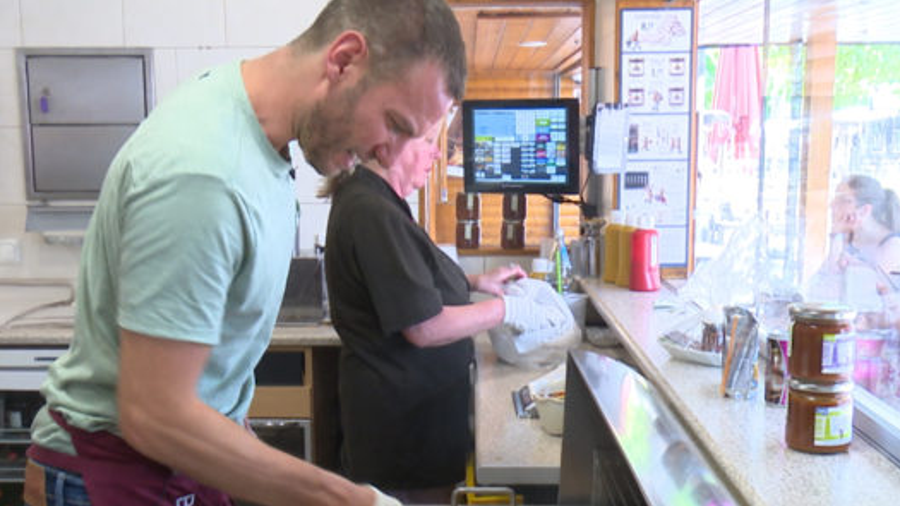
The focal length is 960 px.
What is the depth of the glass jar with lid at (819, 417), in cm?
120.0
